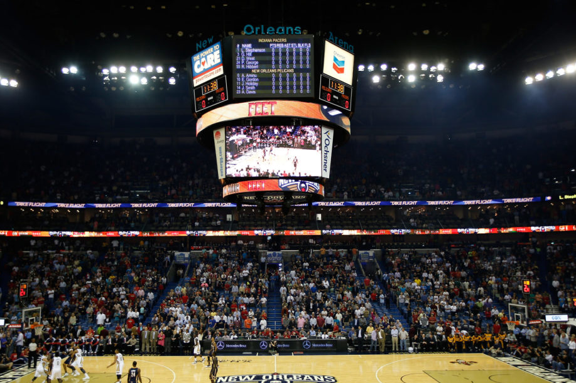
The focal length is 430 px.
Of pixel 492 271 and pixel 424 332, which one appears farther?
pixel 492 271

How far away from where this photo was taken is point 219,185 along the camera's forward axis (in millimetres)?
39744

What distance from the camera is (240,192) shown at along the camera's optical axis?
15.1 meters

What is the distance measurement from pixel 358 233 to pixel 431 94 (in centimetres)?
1812

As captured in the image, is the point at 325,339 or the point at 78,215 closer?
the point at 325,339

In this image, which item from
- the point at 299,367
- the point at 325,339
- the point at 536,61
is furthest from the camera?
the point at 536,61

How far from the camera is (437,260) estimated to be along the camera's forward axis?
3483 centimetres

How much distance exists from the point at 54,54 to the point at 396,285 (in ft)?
84.2

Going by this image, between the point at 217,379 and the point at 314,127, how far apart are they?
1119 cm

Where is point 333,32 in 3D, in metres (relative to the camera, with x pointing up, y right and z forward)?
(7.64, 2.19, 21.37)

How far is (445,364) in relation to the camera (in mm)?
21323

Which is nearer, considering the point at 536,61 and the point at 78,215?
the point at 536,61

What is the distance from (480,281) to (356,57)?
23422 mm

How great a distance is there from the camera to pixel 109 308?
27892mm

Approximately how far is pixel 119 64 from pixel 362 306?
20.3 metres

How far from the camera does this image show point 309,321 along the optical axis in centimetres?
2661

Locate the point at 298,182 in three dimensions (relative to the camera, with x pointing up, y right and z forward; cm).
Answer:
(29, 33, 1483)

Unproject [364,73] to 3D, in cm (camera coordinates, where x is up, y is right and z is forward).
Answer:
(728, 466, 2725)

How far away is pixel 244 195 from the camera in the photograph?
51.5 feet

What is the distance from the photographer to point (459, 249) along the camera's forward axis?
3741cm

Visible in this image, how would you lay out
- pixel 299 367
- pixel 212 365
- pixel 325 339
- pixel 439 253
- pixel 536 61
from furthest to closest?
1. pixel 439 253
2. pixel 536 61
3. pixel 325 339
4. pixel 299 367
5. pixel 212 365

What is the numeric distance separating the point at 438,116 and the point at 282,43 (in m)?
36.2

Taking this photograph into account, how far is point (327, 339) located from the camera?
24.2 metres
